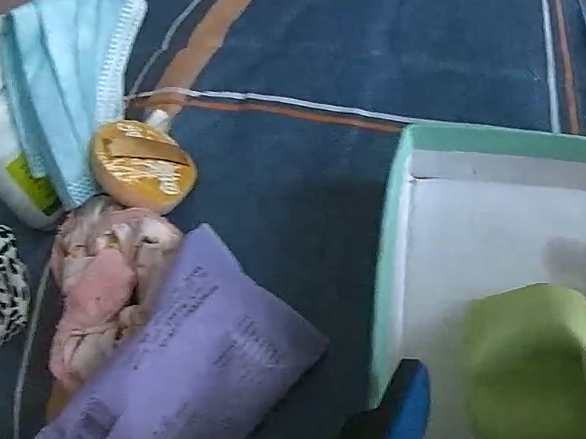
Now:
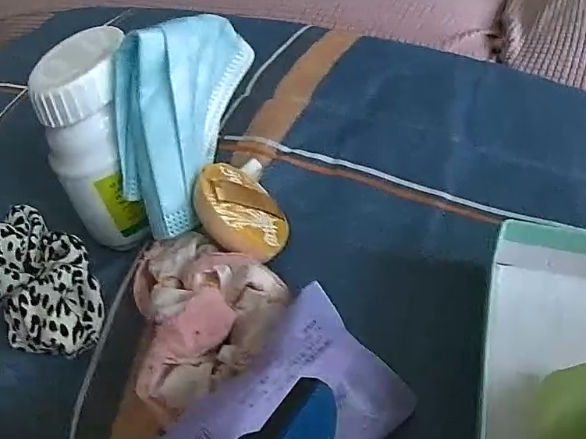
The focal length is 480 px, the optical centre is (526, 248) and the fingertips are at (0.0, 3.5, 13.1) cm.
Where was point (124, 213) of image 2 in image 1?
[41, 192]
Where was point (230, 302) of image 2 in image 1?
[129, 261]
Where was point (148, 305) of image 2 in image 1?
[62, 279]
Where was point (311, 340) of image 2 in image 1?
[194, 288]
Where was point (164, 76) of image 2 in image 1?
[42, 47]
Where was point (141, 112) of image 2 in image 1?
[29, 87]
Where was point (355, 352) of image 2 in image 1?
[248, 297]
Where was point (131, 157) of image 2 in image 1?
[31, 134]
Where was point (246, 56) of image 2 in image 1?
[137, 8]
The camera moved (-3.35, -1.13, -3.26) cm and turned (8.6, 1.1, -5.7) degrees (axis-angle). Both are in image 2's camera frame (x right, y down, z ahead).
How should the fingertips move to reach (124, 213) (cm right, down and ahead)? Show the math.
In image 1: (41, 192)
Lens distortion: too large to triangulate
Depth ≈ 16.1 cm
Right of the camera ≈ -18.3 cm
Down from the camera ≈ -1.6 cm
From the fingertips = (right, down, depth) − fingertips = (-18.3, -1.6, 16.1) − (0.0, 3.5, 13.1) = (-18.3, -5.1, 3.0) cm
If I closed now, would that point be between the fingertips? no
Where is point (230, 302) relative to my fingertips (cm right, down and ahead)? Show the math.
In image 1: (129, 261)
Lens distortion: too large to triangulate
Depth ≈ 16.2 cm
Right of the camera ≈ -11.6 cm
Down from the camera ≈ 2.1 cm
From the fingertips = (right, down, depth) − fingertips = (-11.6, 2.1, 16.2) − (0.0, 3.5, 13.1) = (-11.6, -1.4, 3.1) cm
If I closed now, would that point be between the fingertips? no
